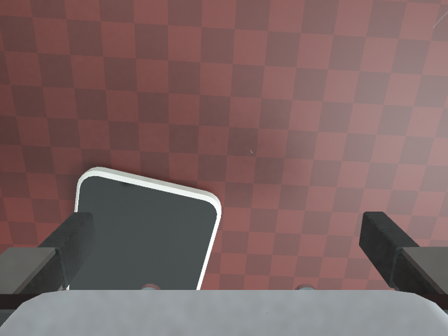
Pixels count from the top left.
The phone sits 2 inches from the gripper's fingertips.
